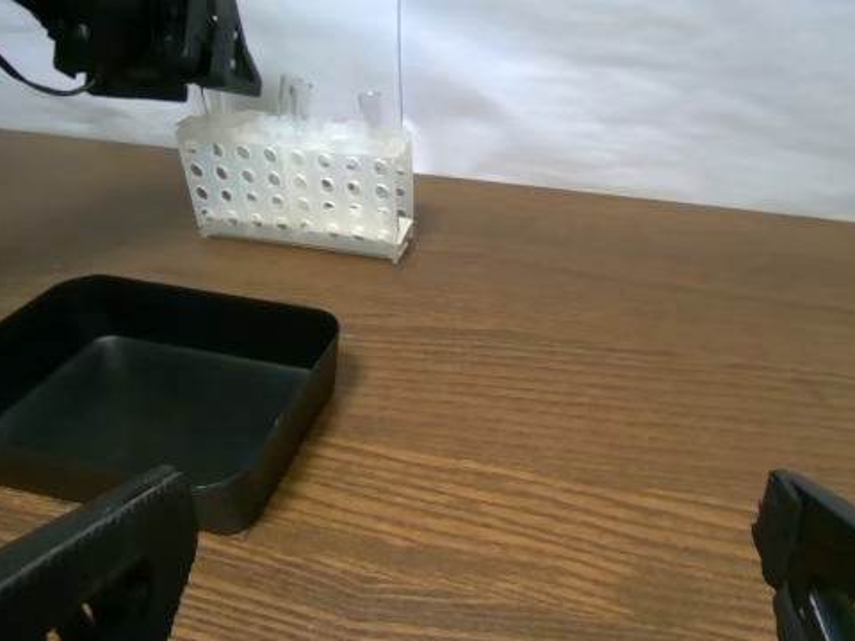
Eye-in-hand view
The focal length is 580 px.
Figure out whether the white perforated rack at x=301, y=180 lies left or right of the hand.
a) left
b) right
a)
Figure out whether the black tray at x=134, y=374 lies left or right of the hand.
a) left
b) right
a)
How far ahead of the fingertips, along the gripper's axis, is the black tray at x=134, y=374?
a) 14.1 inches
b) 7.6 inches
b)
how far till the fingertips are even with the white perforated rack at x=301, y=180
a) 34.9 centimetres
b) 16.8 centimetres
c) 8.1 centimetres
a)
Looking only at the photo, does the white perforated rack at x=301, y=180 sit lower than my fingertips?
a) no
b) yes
a)
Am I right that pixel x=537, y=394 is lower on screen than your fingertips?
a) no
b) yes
a)
